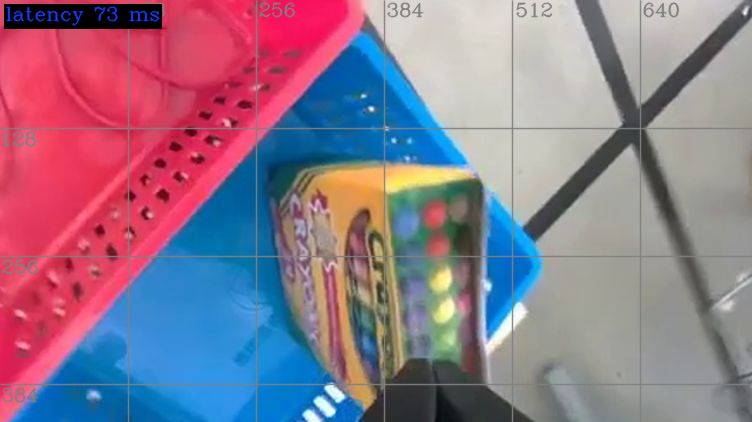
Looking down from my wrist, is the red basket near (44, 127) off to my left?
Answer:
yes
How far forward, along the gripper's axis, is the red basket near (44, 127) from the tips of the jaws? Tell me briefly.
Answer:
Still 8.3 cm.
